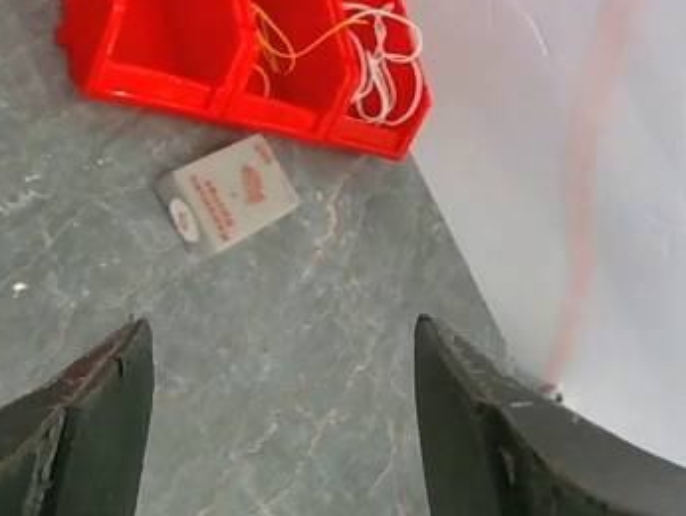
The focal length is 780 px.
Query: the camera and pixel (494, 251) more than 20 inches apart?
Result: yes
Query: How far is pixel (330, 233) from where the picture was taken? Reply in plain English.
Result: About 27.9 inches.
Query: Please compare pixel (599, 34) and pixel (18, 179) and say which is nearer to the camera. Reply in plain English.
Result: Pixel (18, 179) is nearer.
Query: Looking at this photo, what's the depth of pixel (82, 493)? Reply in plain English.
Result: 3.7 inches.
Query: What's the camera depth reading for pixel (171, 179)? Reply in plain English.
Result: I'd estimate 21.9 inches.
